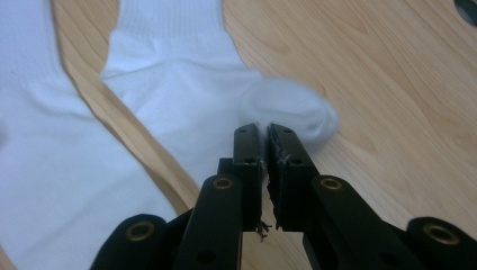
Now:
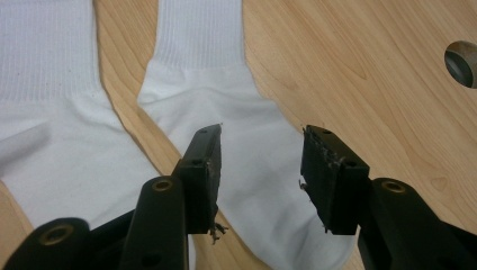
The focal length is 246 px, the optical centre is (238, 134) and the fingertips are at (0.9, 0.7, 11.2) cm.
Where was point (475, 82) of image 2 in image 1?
out of view
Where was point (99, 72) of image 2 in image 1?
[60, 56]
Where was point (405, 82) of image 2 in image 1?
[411, 32]
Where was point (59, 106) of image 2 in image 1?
[14, 98]
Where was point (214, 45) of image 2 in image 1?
[185, 10]
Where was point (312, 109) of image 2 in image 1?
[308, 72]
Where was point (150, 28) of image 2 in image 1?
[112, 1]
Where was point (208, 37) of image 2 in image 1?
[180, 2]
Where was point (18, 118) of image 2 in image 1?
out of view
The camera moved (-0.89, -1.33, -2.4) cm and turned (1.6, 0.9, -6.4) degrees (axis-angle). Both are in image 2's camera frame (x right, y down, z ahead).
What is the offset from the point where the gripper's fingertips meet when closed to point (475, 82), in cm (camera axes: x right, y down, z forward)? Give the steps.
In image 1: out of view, so can't triangulate
Estimated depth ≈ 23.7 cm
Right of the camera ≈ 23.1 cm
Down from the camera ≈ -5.1 cm
Offset = (right, down, depth) − fingertips = (23.1, -5.1, 23.7) − (0.9, 0.7, 11.2) = (22.2, -5.8, 12.5) cm
Is that point where the fingertips would close? no
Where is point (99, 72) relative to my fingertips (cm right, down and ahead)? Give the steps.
In image 1: (60, 56)
Lens distortion: small
With the camera's turn undone = (60, 56) rotated by (-1.6, -0.9, 6.4) degrees = (65, 43)
Parallax in x = 65 − 99 = -34 px
Pixels from centre = 65 − 238 = -173 px
Depth = (focal length × move right − pixels from centre × move ahead) / parallax = (246 × (-0.89) − (-173) × (-2.4)) / (-34) = (-218.94 − 415.2) / (-34) = -634.14 / (-34) = 18.7 cm
Right of the camera = (x − centre x) × depth / focal length = (99 − 238) × 18.7 / 246 = -10.6 cm
Down from the camera = (y − centre y) × depth / focal length = (72 − 134) × 18.7 / 246 = -4.7 cm
Offset = (right, down, depth) − fingertips = (-10.6, -4.7, 18.7) − (0.9, 0.7, 11.2) = (-11.5, -5.4, 7.5) cm
Is that point where the fingertips would close? no
